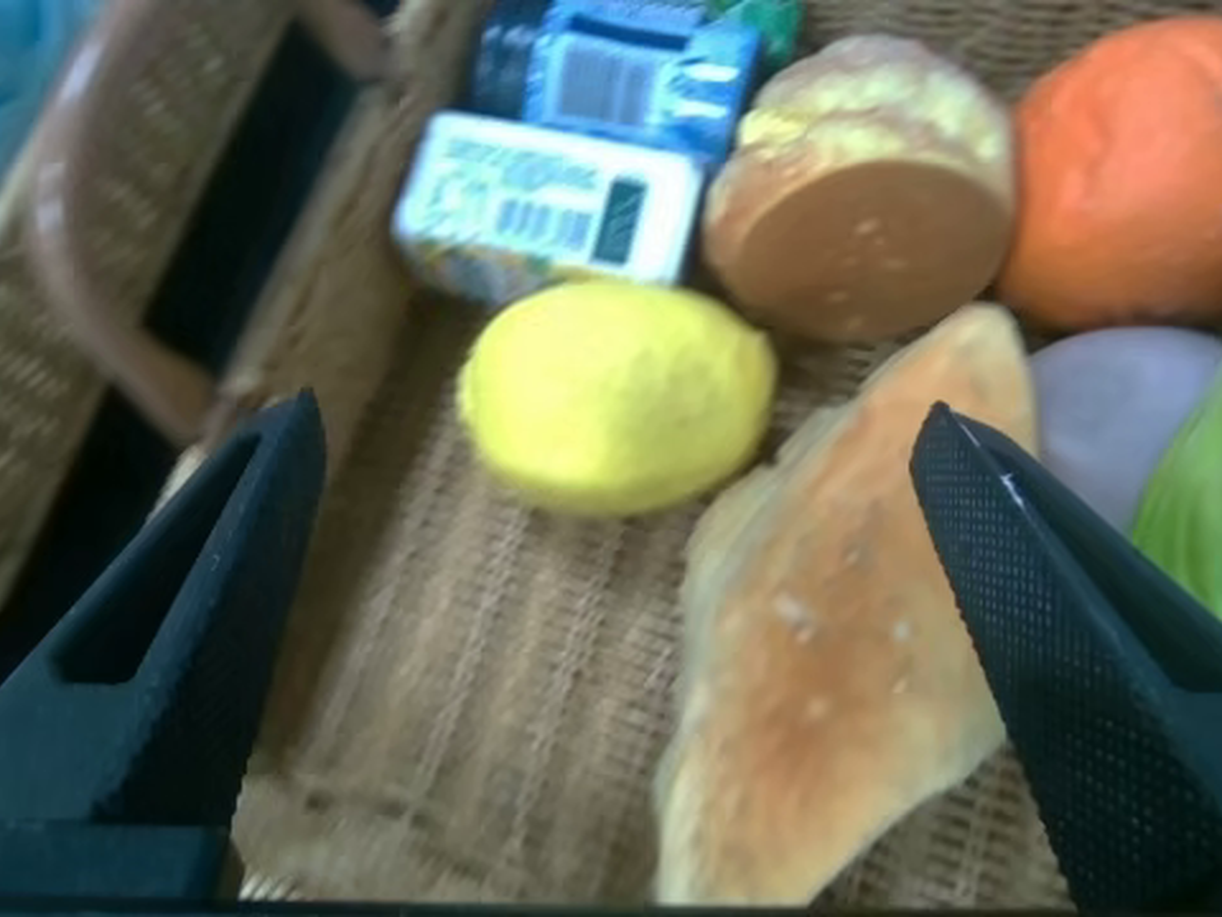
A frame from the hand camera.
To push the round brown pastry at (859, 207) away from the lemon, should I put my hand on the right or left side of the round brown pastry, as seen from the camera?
left
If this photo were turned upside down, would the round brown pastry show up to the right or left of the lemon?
left
